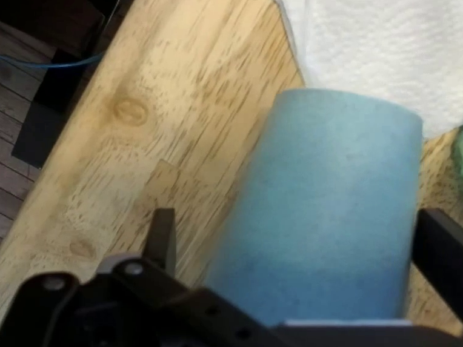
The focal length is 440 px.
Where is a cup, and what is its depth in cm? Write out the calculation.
Pixel: (336, 184)
Endpoints: (235, 201), (414, 219)
Size in pixels = √((414 − 235)² + (219 − 201)²) = 180 px
Real size ≈ 6.2 cm
Depth = focal length × real size ÷ size in pixels = 440 × 6.2 ÷ 180 = 15.2 cm
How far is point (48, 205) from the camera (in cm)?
20.3
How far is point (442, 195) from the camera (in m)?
0.20
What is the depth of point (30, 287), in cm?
10.5
